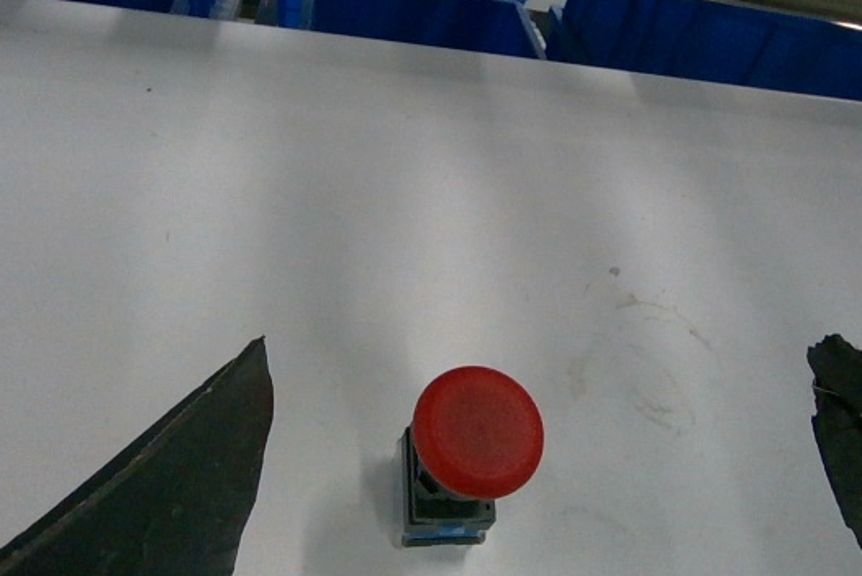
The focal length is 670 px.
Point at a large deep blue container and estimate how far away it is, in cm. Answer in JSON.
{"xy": [621, 28], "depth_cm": 81.3}
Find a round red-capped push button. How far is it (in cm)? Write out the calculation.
Location: (476, 419)
Opposite edges: (478, 366), (478, 498)
Apparent size = 498 - 366 = 132 px
Actual size: about 3.7 cm
Distance = focal length * actual size / apparent size = 670 * 3.7 / 132 = 18.8 cm
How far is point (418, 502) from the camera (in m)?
0.21
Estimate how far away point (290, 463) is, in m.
0.24
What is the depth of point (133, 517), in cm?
7.4
